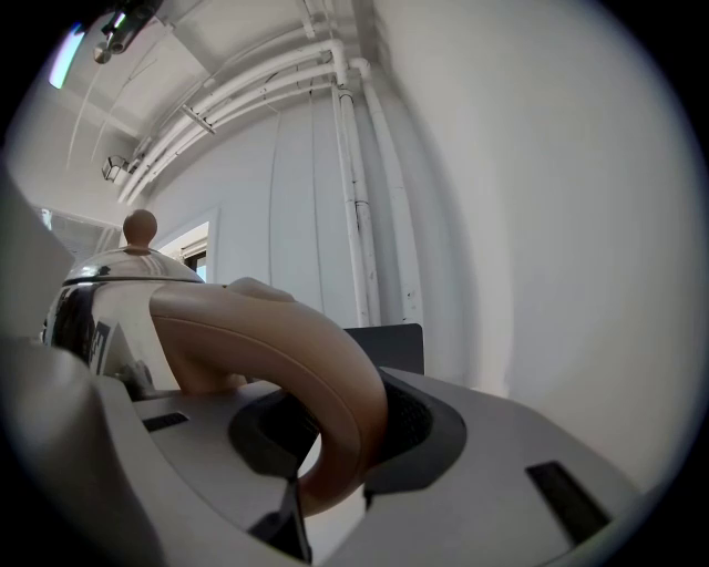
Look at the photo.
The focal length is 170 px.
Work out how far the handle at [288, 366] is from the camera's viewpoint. 62 mm, roughly.
